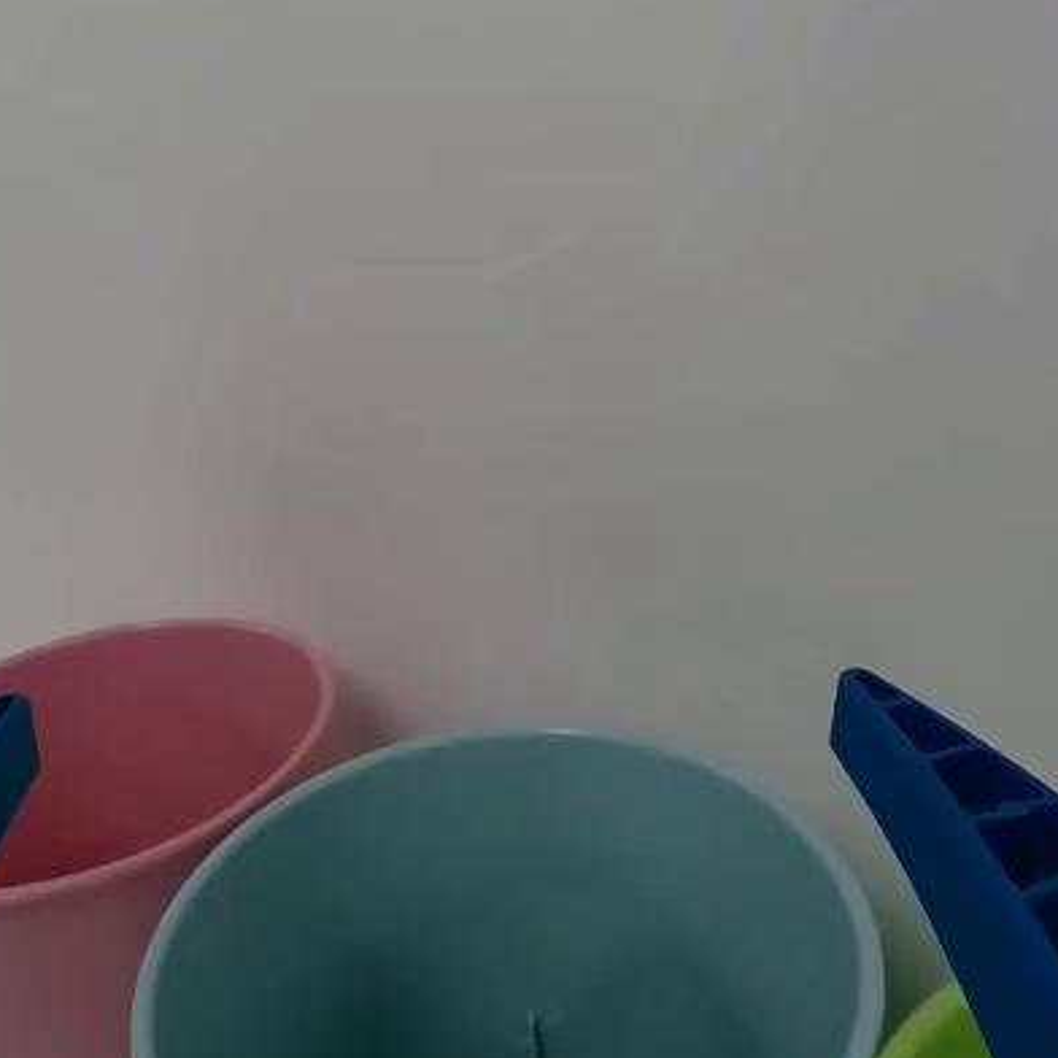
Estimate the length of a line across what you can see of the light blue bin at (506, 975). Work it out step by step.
True size: about 15.9 cm
Edges: (136, 999), (883, 999)
Size in the image = 883 - 136 = 747 px
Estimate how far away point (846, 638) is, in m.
0.276
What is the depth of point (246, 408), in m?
0.406
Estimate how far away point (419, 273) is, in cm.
33.3
